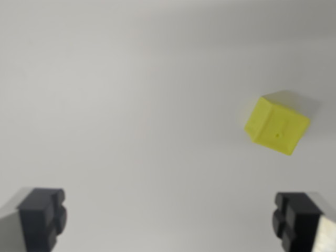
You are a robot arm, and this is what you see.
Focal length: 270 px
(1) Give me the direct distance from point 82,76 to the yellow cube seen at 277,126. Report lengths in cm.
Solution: 27.1 cm
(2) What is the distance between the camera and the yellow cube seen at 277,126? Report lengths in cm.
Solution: 33.6 cm
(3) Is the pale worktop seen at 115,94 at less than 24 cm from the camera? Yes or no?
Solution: no
